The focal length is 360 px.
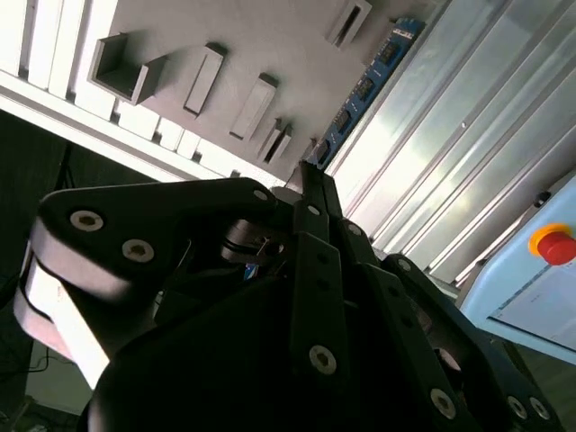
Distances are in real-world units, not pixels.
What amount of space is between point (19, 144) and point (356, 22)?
4.523ft

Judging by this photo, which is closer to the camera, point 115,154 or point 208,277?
point 208,277

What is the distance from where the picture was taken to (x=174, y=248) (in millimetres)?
79

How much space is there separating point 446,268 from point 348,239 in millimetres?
323

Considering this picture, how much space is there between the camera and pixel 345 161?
1.095 ft

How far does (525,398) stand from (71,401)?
2.339 meters

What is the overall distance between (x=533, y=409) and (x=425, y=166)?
0.275 meters

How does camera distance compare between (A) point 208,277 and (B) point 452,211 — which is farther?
(B) point 452,211

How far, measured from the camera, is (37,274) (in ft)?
0.242

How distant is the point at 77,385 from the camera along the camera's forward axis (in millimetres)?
1774

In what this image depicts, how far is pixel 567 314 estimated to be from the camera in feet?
1.255

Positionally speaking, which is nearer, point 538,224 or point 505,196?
point 538,224

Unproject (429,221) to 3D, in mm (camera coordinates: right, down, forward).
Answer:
(147, 9, 366)

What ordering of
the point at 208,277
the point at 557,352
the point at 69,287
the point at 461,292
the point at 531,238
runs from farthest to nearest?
the point at 557,352, the point at 461,292, the point at 531,238, the point at 208,277, the point at 69,287

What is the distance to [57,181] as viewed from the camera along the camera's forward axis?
48.69 inches

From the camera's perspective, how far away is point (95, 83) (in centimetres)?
26.0

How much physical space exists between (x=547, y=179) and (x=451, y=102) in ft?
0.424

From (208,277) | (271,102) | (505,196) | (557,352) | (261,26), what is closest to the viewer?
(208,277)

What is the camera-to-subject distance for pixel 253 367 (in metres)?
0.065

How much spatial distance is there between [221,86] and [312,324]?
264mm

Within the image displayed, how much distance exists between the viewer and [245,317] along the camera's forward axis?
0.074 meters

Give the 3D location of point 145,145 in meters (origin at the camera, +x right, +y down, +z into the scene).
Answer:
(-0.133, -0.063, 0.333)

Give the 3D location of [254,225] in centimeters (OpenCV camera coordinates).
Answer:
(-1.0, 0.4, 10.5)
